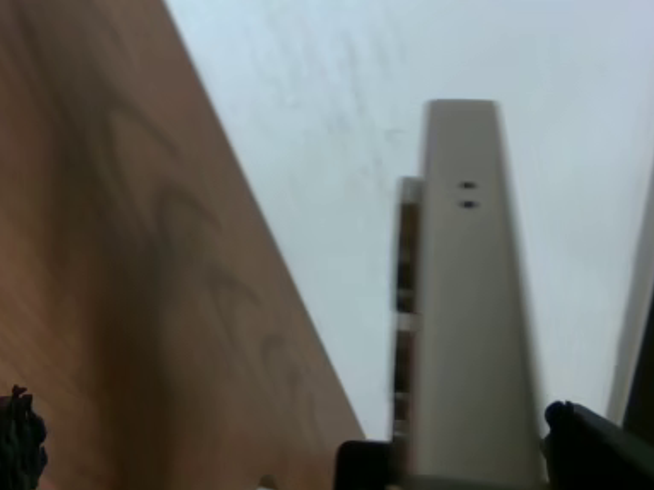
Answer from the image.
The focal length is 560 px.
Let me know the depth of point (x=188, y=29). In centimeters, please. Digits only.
45.0
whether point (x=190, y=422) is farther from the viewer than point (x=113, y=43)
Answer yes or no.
yes
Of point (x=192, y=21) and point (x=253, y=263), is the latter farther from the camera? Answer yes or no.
yes
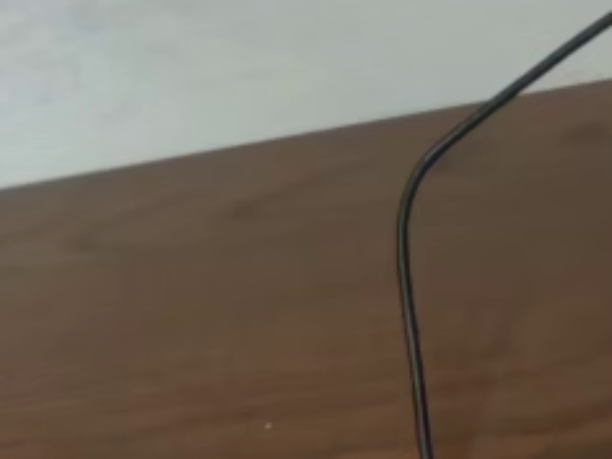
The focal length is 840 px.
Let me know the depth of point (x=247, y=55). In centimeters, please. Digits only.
60.5
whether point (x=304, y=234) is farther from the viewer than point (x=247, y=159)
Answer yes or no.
no
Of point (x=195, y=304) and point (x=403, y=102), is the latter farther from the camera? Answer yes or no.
yes
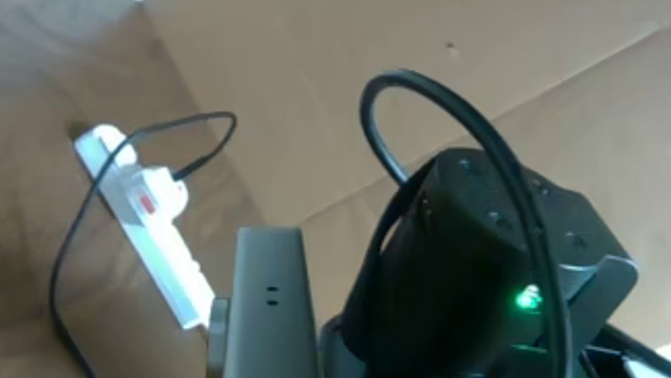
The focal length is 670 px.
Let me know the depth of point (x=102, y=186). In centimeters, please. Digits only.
61.1
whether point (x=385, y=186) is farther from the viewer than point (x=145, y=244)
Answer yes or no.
yes
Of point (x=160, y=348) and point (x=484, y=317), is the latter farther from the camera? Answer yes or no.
no
